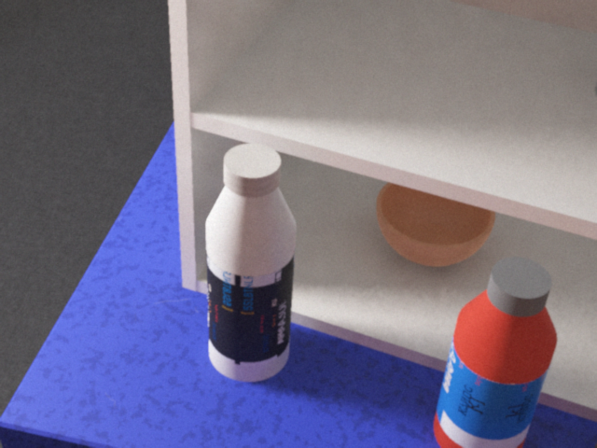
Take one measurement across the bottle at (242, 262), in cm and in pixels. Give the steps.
Real size ≈ 4.9 cm
Edge pixels: (207, 262), (294, 262)
Size in pixels = 294 − 207 = 87 px
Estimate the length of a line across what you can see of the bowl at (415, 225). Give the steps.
Real size ≈ 7.2 cm
Edge pixels: (377, 215), (482, 244)
Size in pixels = √((482 − 377)² + (244 − 215)²) = 109 px
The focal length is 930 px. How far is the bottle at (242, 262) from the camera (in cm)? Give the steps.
Depth = focal length × real size / size in pixels = 930 × 4.9 / 87 = 52.4 cm
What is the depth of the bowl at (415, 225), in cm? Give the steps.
Depth = focal length × real size / size in pixels = 930 × 7.2 / 109 = 61.4 cm
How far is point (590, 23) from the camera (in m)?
0.62
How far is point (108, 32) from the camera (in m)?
2.39
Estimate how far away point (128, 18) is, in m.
2.45
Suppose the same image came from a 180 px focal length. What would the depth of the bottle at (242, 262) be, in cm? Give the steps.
Depth = focal length × real size / size in pixels = 180 × 4.9 / 87 = 10.1 cm
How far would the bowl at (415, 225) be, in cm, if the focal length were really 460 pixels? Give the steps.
Depth = focal length × real size / size in pixels = 460 × 7.2 / 109 = 30.4 cm
